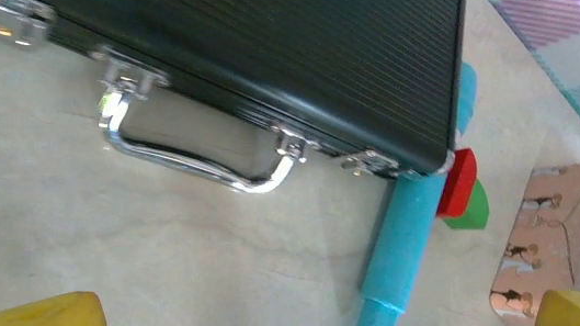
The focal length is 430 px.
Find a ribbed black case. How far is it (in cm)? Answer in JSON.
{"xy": [245, 8], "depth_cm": 20.0}
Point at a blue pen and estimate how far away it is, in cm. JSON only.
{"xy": [404, 239], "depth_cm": 29.3}
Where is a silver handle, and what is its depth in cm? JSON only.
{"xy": [180, 160], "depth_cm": 22.8}
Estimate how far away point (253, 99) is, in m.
0.214
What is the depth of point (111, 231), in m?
0.211
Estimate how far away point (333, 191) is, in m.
0.298
